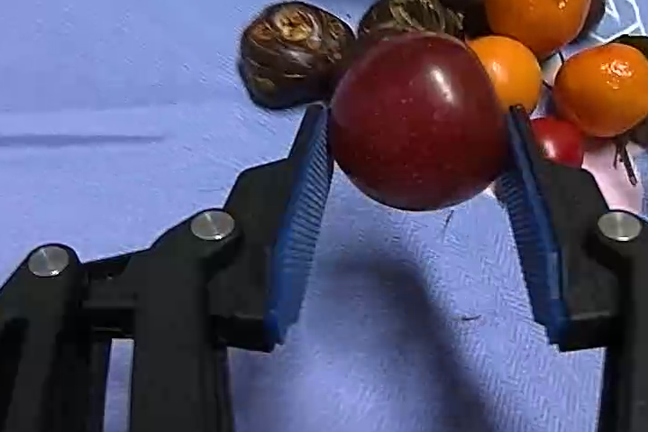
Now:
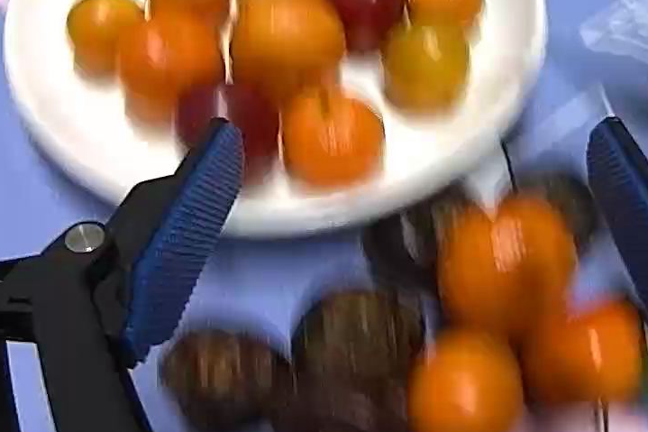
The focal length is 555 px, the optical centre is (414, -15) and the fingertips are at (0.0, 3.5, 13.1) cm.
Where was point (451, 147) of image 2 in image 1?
out of view
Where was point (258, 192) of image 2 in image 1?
out of view
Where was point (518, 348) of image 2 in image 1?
[540, 60]
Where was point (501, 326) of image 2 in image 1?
[529, 39]
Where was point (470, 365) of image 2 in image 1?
[502, 56]
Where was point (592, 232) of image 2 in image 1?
[599, 14]
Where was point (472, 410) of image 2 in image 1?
[503, 81]
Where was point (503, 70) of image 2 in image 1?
out of view
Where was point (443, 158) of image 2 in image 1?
out of view
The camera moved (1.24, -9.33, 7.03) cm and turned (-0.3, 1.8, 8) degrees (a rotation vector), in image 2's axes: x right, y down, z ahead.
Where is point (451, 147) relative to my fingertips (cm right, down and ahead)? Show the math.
Same point in image 1: out of view, so can't triangulate
Estimated depth: about 19.7 cm
Right of the camera: about 1.4 cm
Down from the camera: about 5.9 cm
Offset = (right, down, depth) - fingertips = (1.4, 5.9, 19.7) - (0.0, 3.5, 13.1) = (1.4, 2.4, 6.6) cm
If I closed now, would that point be between the fingertips? no
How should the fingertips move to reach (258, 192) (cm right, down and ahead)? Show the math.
Same point in image 1: out of view, so can't triangulate
Estimated depth: about 18.3 cm
Right of the camera: about -5.6 cm
Down from the camera: about 7.4 cm
Offset = (right, down, depth) - fingertips = (-5.6, 7.4, 18.3) - (0.0, 3.5, 13.1) = (-5.6, 3.9, 5.2) cm
If I closed now, would that point be between the fingertips? no
